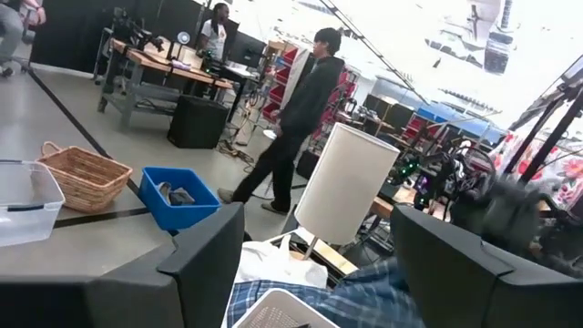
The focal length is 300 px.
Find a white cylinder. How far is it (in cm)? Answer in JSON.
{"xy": [357, 158], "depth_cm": 60.7}
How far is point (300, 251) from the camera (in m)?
0.867
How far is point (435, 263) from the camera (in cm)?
7.7
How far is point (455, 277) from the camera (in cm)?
7.0
